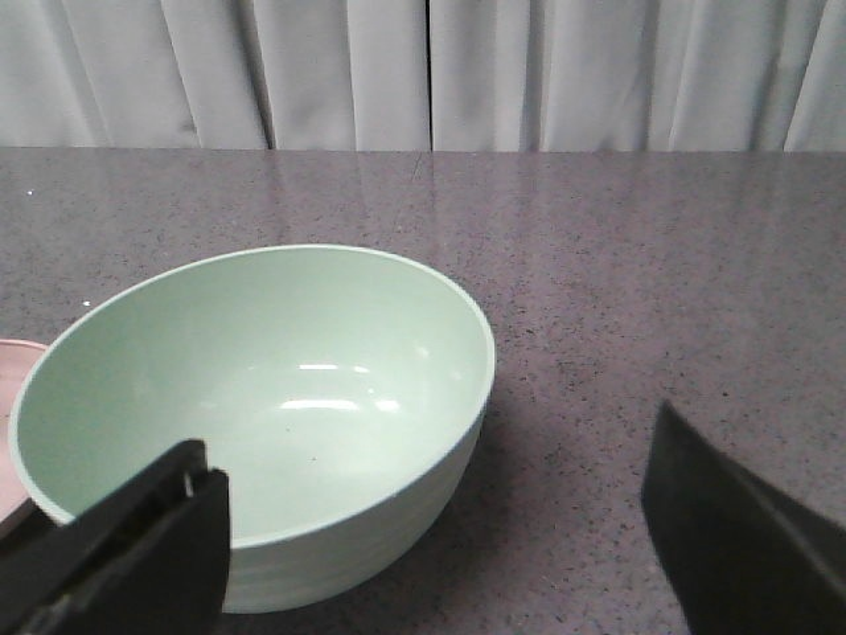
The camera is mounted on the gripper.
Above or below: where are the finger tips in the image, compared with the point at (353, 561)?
Above
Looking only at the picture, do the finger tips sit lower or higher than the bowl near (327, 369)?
Lower
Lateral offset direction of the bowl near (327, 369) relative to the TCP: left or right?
Left
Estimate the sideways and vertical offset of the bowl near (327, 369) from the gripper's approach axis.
Left by 2.3 inches, down by 3.9 inches
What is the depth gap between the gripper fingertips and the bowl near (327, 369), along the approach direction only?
9.5 inches
